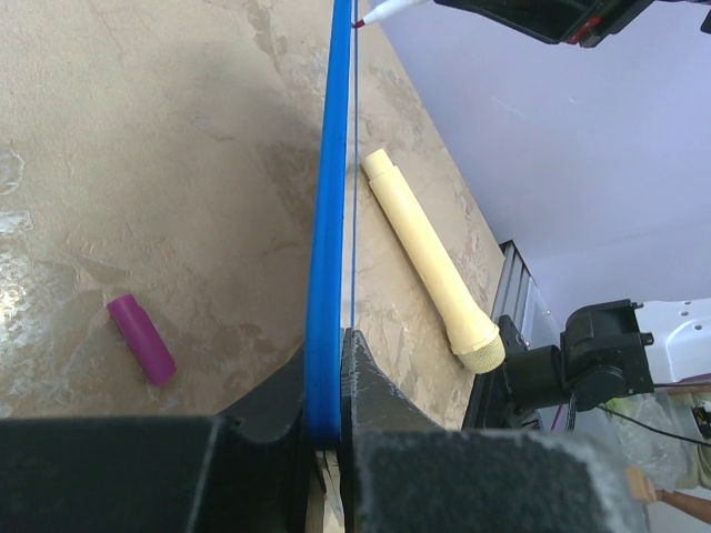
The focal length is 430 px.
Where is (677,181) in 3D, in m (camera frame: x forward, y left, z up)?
(0.582, -0.428, 0.121)

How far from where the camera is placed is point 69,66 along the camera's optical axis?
0.211 metres

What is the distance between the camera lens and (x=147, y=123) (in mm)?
234

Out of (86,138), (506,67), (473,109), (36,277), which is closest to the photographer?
(36,277)

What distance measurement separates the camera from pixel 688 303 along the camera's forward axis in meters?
0.394

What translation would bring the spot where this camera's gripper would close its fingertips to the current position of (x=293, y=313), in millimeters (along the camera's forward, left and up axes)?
(125, 35, -3)

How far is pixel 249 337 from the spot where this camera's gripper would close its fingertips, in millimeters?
108

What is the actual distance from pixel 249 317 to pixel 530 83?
1.756 ft

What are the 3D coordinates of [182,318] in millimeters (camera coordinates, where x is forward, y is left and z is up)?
(213, 89, -24)

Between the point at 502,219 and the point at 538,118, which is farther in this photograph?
the point at 502,219

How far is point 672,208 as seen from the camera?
1.971 feet

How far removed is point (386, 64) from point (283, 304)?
40.8 centimetres

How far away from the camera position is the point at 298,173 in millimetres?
326

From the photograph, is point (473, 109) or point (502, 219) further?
point (502, 219)

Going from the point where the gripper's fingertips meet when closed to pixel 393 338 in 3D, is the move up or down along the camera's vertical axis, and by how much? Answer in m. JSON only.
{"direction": "down", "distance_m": 0.031}

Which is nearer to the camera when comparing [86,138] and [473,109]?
[86,138]

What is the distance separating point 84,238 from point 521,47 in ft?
1.916

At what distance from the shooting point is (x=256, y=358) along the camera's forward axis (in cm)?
23.9

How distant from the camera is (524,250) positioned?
2.328 feet

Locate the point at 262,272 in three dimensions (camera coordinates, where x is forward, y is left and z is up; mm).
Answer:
(264, 61, -2)

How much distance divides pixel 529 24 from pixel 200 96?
200 millimetres

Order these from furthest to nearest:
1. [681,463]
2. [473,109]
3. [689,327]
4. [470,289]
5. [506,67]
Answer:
[681,463] > [473,109] > [506,67] > [470,289] > [689,327]

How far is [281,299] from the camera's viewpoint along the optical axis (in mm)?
269

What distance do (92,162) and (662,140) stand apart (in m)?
0.650

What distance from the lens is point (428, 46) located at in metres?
0.612

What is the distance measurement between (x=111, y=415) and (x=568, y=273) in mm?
688

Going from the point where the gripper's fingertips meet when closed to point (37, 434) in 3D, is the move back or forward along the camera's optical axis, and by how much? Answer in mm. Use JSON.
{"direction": "back", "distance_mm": 116}
